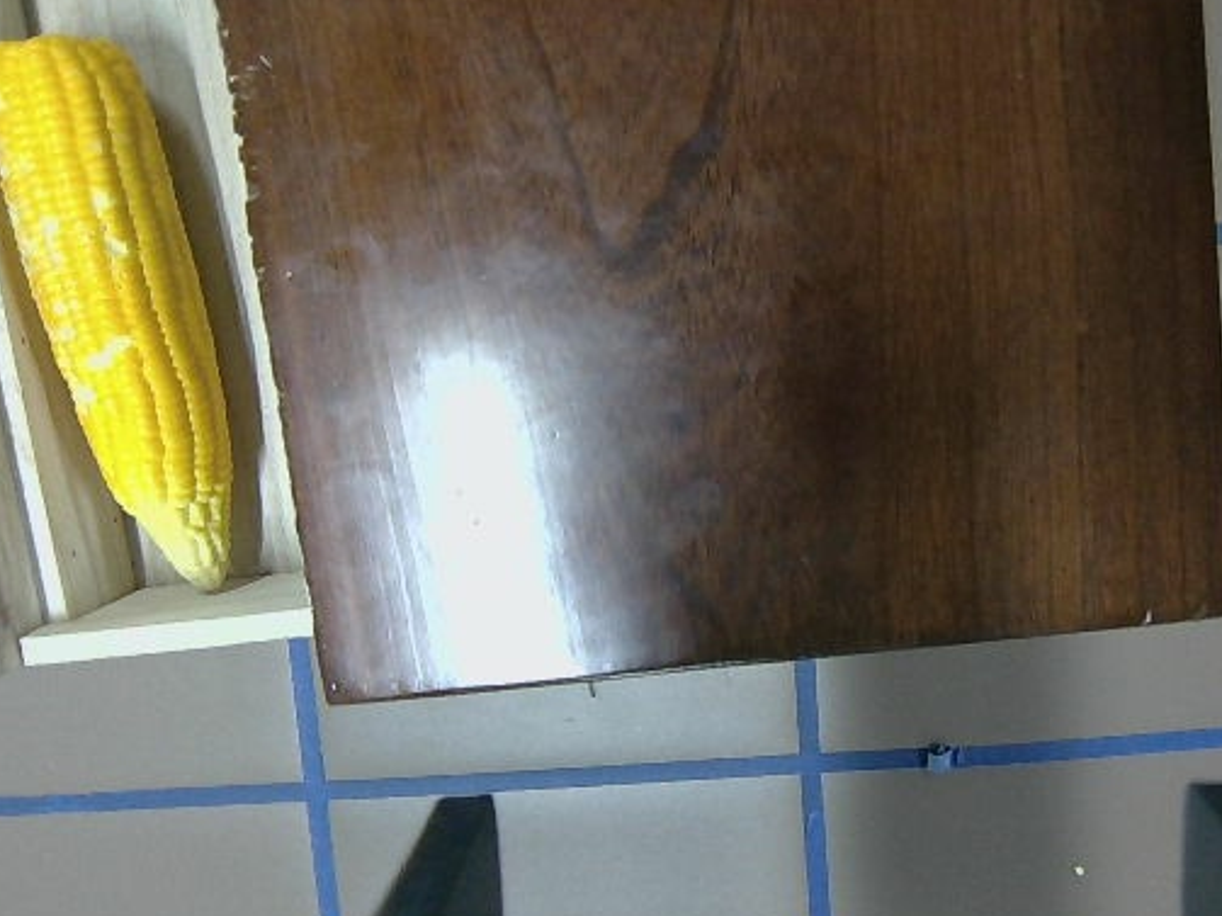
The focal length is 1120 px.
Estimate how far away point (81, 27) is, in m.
0.413
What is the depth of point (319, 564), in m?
0.318
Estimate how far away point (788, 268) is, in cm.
30.7
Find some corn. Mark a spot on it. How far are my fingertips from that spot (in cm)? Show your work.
Where the fingertips would meet: pixel (832, 813), depth ≈ 16.0 cm
Corn: pixel (66, 108), depth ≈ 35.8 cm
Forward = object depth - fingertip depth = 35.8 - 16.0 = 19.8 cm
Right of the fingertips ≈ -23.0 cm
Down from the fingertips ≈ -15.3 cm
Total distance = sqrt(forward^2 + right^2 + down^2) = sqrt(19.8^2 + (-23.0)^2 + (-15.3)^2) = 34.0 cm
